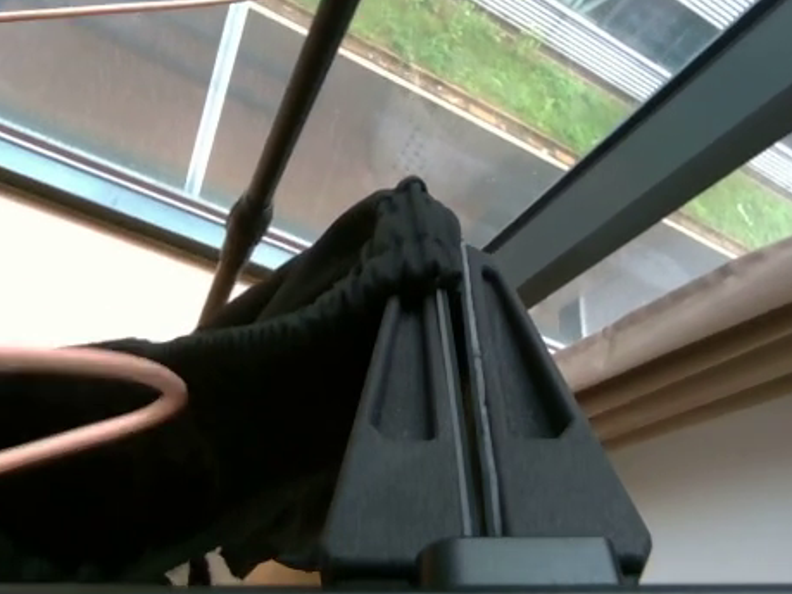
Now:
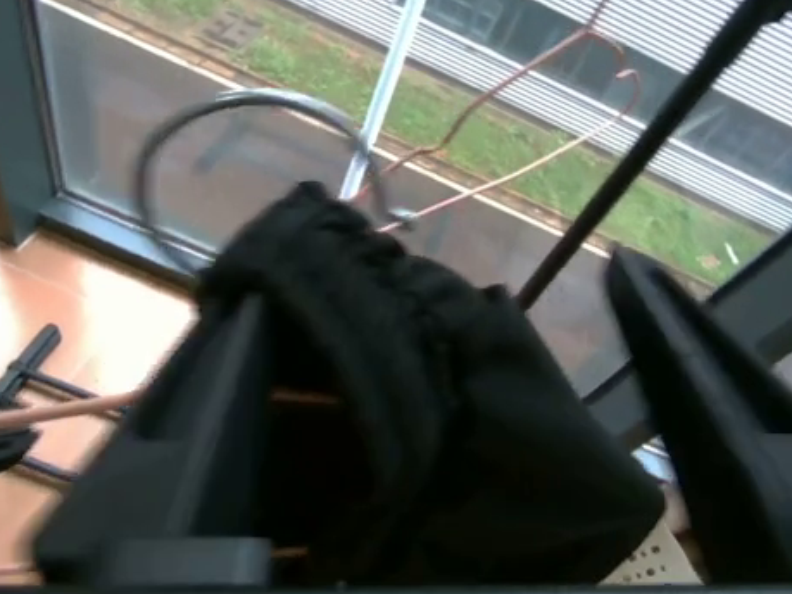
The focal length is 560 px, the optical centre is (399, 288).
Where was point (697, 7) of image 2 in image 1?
out of view
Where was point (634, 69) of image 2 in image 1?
out of view
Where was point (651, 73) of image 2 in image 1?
out of view
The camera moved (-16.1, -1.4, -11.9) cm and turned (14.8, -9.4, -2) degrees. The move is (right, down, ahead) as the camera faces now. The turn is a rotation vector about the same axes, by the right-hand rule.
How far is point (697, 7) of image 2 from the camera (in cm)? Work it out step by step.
Same point in image 1: out of view, so can't triangulate
Depth: about 67.7 cm
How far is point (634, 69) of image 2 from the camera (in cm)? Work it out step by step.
Same point in image 1: out of view, so can't triangulate
Depth: about 76.4 cm
